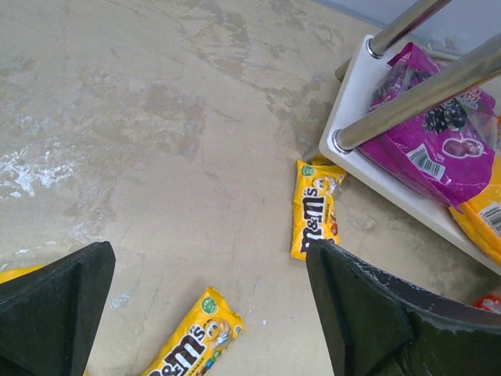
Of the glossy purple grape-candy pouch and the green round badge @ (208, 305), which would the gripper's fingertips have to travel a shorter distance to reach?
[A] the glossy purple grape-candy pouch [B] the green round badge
[B]

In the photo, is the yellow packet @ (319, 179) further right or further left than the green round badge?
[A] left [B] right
[B]

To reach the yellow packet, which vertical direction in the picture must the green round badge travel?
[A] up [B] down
[A]

